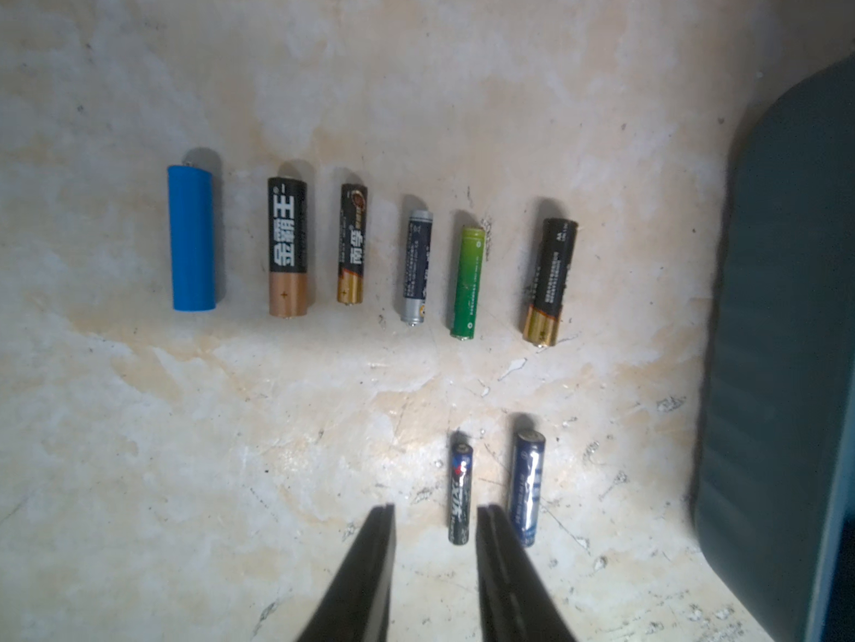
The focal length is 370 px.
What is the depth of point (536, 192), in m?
0.155
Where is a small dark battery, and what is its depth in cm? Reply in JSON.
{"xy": [460, 491], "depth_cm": 16.2}
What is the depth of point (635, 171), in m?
0.158
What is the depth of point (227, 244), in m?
0.146
